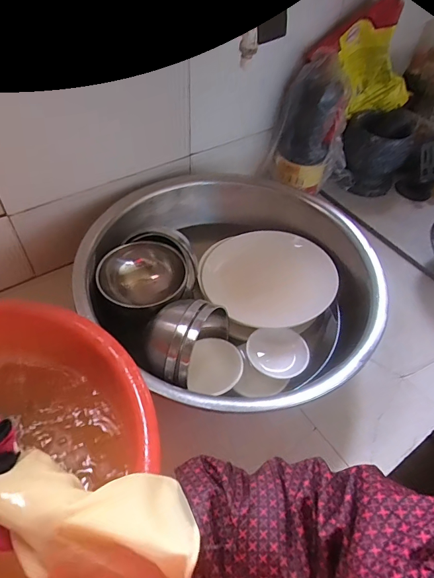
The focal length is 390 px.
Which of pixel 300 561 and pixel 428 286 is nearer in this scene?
pixel 300 561

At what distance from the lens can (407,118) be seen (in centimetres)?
79.4

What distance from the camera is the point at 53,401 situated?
1.686 feet

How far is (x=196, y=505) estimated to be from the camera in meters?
0.299

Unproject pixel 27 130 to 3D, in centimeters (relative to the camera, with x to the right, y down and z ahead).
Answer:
(-33.7, -28.2, 69.9)

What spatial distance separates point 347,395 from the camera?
1.971 feet

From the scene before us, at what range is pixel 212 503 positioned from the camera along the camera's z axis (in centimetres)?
30.3

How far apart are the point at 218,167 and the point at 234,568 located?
2.183 feet

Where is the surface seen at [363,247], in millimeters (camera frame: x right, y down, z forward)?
(231, -65, 618)

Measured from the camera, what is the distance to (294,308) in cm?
61.8

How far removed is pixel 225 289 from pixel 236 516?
0.385 metres

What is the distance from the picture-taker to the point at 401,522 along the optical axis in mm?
249

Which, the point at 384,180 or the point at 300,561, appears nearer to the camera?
the point at 300,561

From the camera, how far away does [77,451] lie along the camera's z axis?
469 millimetres

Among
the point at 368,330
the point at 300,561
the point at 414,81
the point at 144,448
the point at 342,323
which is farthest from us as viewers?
the point at 414,81

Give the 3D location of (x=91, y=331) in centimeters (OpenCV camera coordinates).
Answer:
(-15.4, 5.3, 48.4)

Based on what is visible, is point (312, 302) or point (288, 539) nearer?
point (288, 539)

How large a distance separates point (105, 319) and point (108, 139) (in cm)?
33.7

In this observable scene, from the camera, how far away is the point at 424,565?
0.750ft

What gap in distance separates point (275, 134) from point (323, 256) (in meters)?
0.285

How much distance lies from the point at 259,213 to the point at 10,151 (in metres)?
0.458

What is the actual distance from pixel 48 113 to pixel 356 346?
2.114 feet

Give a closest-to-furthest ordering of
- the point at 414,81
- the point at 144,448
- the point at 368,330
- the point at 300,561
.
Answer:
1. the point at 300,561
2. the point at 144,448
3. the point at 368,330
4. the point at 414,81
